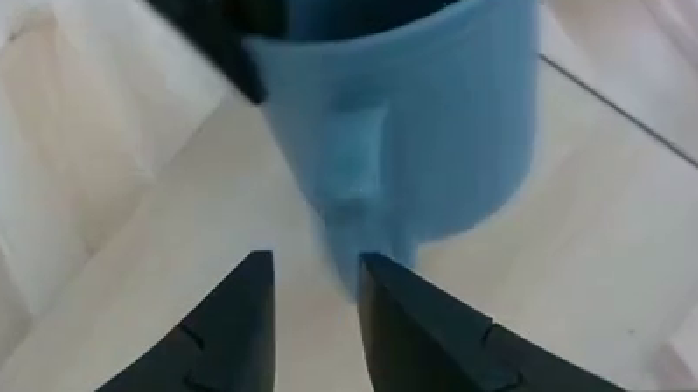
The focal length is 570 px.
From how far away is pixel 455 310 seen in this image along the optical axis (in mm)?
84

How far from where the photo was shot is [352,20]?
0.637ft

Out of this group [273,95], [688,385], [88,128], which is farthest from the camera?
[88,128]

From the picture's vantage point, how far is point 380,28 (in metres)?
0.199

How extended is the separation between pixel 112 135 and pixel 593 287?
0.239 metres

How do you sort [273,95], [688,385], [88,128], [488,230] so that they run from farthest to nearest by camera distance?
[88,128]
[688,385]
[488,230]
[273,95]

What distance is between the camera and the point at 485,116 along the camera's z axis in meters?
0.147

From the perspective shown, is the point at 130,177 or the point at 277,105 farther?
the point at 130,177

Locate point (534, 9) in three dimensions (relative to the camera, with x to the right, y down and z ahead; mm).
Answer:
(44, -46, 144)

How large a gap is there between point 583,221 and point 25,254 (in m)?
0.272

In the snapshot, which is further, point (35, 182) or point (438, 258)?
point (35, 182)

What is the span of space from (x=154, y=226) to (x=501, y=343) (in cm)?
19.7

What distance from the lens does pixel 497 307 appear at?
23.5 cm

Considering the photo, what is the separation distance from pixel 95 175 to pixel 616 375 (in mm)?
256

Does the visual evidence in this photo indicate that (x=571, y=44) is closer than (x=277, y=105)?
No

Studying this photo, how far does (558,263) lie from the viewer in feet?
0.773

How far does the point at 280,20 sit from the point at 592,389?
0.104m

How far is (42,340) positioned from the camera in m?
0.240

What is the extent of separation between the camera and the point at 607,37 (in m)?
0.289

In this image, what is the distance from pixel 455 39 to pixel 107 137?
22.8 cm

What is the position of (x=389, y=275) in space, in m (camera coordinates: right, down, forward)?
(0.006, 0.013, 0.097)

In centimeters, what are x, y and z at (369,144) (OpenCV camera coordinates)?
(0.4, -1.1, 12.3)

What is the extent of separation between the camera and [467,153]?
15.4 cm
